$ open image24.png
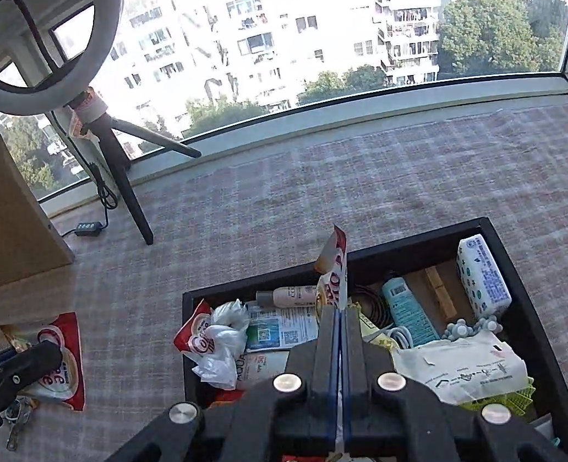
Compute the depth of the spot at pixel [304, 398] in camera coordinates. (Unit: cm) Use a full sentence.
The camera depth at the spot at pixel [304, 398] is 7.7cm.
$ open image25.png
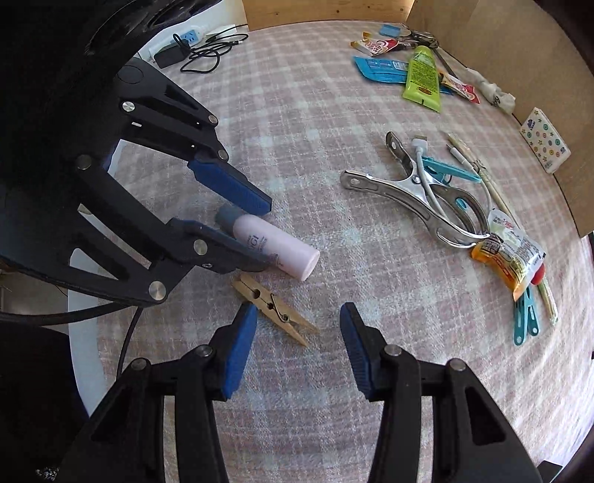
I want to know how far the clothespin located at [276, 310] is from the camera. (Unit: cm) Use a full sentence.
The picture puts the clothespin located at [276, 310] at a depth of 12.1cm.
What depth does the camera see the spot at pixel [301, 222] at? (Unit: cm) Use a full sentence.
Seen from the camera, the spot at pixel [301, 222] lies at a depth of 14.9cm.
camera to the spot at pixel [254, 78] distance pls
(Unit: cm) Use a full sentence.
From the viewpoint of this photo, the spot at pixel [254, 78] is 21.7cm away.
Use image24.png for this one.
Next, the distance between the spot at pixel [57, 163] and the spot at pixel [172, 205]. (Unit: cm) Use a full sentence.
Measured point to point, the spot at pixel [57, 163] and the spot at pixel [172, 205] are 28.3cm apart.
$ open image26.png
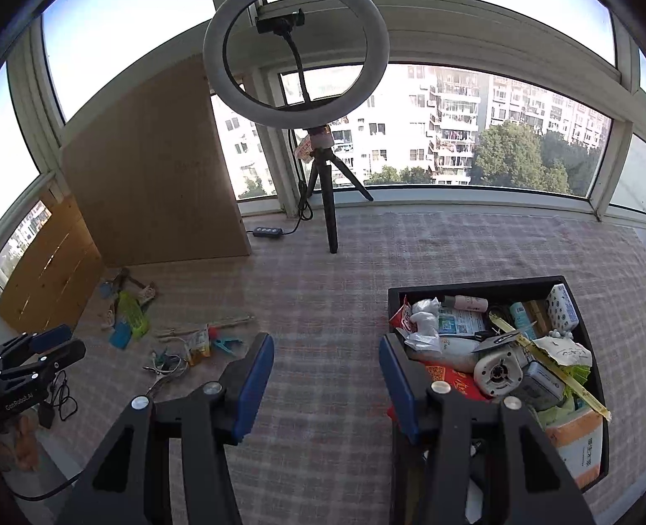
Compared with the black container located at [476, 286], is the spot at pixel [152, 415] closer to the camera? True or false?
true
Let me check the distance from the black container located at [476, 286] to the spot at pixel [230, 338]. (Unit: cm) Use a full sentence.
The spot at pixel [230, 338] lies at a distance from the black container located at [476, 286] of about 38.0cm.
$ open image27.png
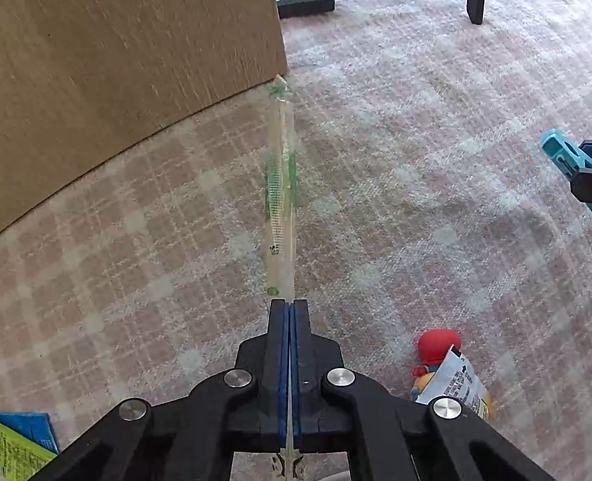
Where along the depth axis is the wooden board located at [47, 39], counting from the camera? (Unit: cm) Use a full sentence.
In this image, the depth of the wooden board located at [47, 39] is roughly 10.0cm.
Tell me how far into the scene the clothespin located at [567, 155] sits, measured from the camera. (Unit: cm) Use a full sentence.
The clothespin located at [567, 155] has a depth from the camera of 12.9cm.
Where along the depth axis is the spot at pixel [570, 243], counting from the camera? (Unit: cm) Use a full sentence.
In this image, the depth of the spot at pixel [570, 243] is roughly 16.2cm.
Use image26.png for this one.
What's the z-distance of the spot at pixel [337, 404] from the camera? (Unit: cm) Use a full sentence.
The spot at pixel [337, 404] sits 29.1cm from the camera.
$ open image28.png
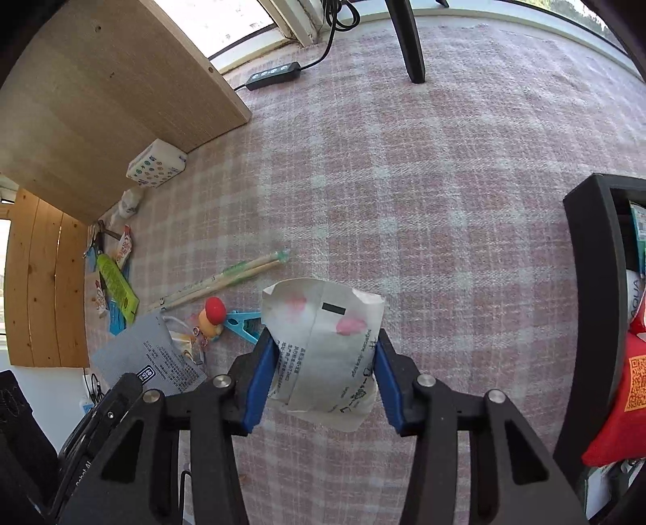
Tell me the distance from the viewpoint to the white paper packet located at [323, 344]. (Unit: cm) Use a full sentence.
The white paper packet located at [323, 344] sits 9.8cm from the camera.
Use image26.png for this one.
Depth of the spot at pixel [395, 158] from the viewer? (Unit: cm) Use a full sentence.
Seen from the camera, the spot at pixel [395, 158] lies at a depth of 50.3cm.
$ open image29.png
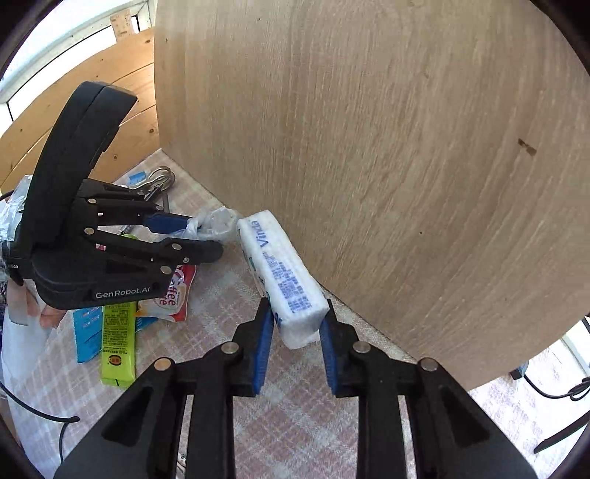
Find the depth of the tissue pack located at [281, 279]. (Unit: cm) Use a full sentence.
Looking through the camera, the tissue pack located at [281, 279] is about 10.0cm away.
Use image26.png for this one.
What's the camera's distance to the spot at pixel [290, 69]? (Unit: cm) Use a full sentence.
In camera coordinates, the spot at pixel [290, 69] has a depth of 34.7cm.
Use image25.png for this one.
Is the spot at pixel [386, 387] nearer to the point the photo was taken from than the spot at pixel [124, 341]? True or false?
true
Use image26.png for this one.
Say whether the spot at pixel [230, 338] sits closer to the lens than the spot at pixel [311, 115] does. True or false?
false
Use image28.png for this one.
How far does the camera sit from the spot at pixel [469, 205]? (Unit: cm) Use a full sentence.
The range from the camera to the spot at pixel [469, 205] is 14.0cm.
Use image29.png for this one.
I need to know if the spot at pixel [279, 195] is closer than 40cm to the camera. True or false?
true
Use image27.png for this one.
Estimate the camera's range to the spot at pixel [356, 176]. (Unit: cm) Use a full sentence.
The spot at pixel [356, 176] is at a depth of 17.3cm.
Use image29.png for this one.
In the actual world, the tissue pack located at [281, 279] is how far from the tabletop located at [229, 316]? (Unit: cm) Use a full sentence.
The tissue pack located at [281, 279] and the tabletop located at [229, 316] are 8.4cm apart.
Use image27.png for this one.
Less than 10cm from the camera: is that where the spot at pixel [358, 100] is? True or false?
false
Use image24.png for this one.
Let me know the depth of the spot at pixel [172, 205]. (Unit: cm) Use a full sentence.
The z-distance from the camera to the spot at pixel [172, 205] is 49.2cm.
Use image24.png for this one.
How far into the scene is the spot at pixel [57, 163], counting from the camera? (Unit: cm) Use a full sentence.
The depth of the spot at pixel [57, 163] is 52.9cm.
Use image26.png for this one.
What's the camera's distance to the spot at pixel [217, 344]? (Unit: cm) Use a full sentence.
Along the camera's viewing axis, the spot at pixel [217, 344] is 36.6cm out.
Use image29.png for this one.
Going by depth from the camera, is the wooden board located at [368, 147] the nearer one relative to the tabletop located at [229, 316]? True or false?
true
